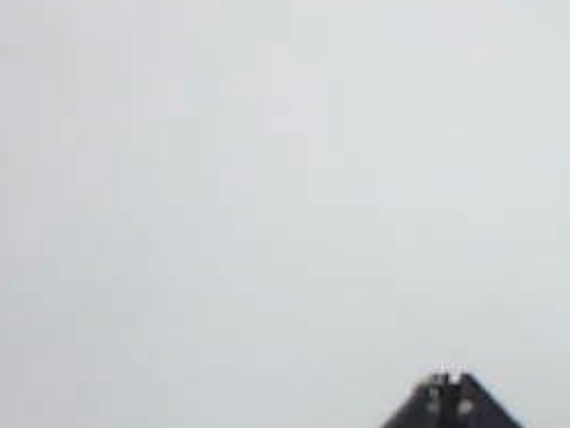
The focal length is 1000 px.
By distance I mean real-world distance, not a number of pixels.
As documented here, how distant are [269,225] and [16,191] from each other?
0.644 ft

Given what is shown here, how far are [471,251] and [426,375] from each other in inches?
4.87

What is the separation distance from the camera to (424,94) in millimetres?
885

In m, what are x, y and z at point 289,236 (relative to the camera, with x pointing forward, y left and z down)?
(0.858, -0.004, 0.019)

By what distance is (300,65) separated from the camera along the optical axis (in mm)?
835

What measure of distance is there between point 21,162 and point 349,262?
28.1 cm

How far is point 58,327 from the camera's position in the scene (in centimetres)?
79.9

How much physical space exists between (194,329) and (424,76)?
293 millimetres

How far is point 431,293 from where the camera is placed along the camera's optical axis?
3.031ft

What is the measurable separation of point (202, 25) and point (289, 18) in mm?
72

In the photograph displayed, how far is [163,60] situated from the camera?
792mm

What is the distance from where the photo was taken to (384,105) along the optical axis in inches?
34.33

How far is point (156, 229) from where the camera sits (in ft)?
2.667

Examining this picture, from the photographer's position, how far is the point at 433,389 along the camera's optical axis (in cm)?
12.2

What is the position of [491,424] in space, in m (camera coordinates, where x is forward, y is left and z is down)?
(0.111, -0.023, 0.024)

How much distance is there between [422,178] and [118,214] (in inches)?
10.55

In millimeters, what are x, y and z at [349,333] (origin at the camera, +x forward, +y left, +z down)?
(897, -57, 107)

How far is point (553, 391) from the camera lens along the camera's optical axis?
3.268 ft
